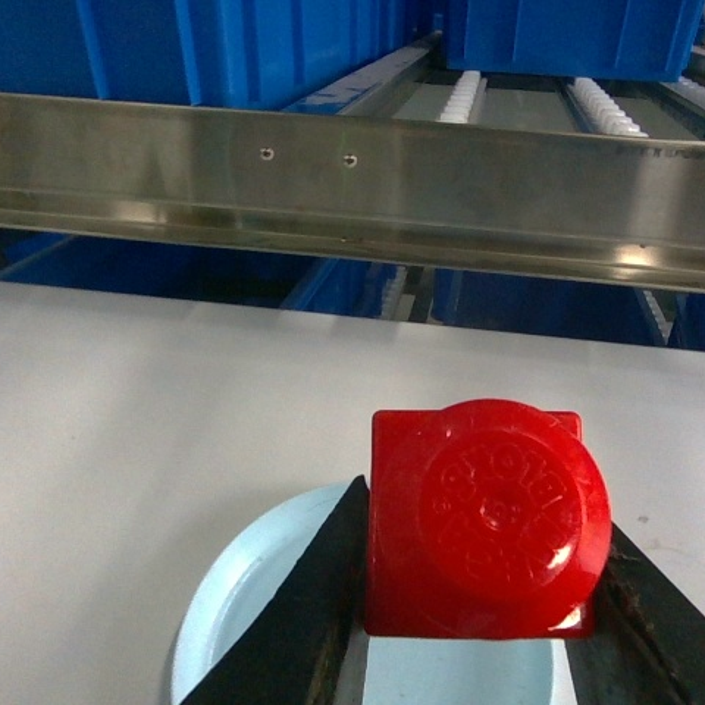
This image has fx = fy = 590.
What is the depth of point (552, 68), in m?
0.795
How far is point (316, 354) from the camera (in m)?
0.476
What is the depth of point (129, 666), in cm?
29.6
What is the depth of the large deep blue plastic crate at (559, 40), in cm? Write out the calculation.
True span ≈ 33.4 cm
Edges: (444, 40), (693, 40)
Span in pixels = 693 − 444 = 249 px
Distance from the camera = focal length × true span / span in pixels = 590 × 33.4 / 249 = 79.1 cm
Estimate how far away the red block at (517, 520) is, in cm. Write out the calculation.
True span ≈ 3.0 cm
Edges: (370, 515), (609, 524)
Span in pixels = √((609 − 370)² + (524 − 515)²) = 239 px
Distance from the camera = focal length × true span / span in pixels = 590 × 3.0 / 239 = 7.4 cm
